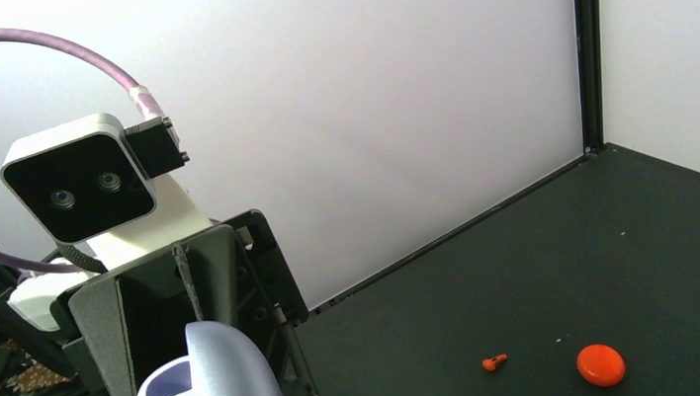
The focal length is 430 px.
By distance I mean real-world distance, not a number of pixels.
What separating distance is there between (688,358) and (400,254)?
0.48 meters

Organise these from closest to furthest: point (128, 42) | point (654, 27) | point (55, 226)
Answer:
1. point (55, 226)
2. point (128, 42)
3. point (654, 27)

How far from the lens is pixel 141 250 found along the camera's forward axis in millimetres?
210

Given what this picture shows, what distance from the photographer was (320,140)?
69.6 cm

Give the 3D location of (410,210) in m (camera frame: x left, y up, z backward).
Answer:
(-0.117, -0.025, -0.813)

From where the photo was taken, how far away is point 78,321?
171 millimetres

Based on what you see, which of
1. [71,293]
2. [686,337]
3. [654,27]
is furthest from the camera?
[654,27]

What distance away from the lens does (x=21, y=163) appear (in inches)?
6.37

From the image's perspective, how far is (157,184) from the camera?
8.23 inches

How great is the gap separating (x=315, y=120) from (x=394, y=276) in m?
0.30

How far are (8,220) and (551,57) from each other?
91.1cm

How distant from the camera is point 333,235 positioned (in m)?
0.77

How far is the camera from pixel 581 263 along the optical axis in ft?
2.05

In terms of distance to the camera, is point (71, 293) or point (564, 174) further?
point (564, 174)

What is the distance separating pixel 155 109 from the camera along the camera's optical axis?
0.22 m

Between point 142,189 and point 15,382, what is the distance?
950 mm

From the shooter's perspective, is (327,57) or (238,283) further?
(327,57)

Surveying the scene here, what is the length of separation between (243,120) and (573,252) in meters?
0.54

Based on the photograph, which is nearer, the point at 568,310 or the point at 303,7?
the point at 568,310

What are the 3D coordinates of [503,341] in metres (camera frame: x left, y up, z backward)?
(-0.208, -0.194, -0.564)

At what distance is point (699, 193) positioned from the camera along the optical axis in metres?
0.65

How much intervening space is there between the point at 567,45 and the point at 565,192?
28.2 centimetres

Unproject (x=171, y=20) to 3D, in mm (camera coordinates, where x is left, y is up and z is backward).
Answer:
(228, 228, -561)
